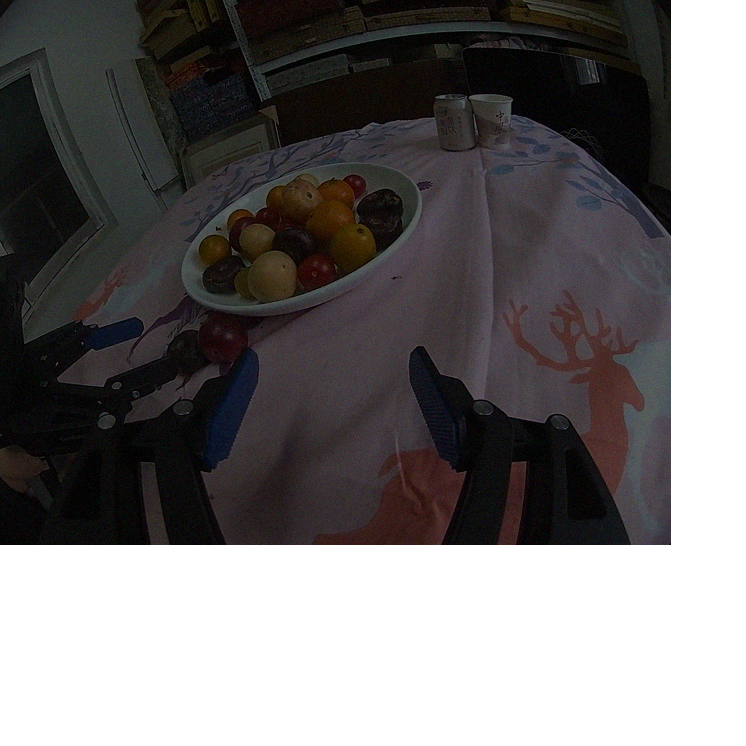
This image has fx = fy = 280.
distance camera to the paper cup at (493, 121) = 0.340 metres
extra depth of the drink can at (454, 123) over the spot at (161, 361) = 0.215 metres
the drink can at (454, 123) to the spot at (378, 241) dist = 0.289 metres
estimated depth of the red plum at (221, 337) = 0.188 metres
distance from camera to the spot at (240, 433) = 0.155 metres
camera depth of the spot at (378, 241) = 0.236 metres
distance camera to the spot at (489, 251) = 0.211 metres
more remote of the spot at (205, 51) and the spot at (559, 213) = the spot at (205, 51)
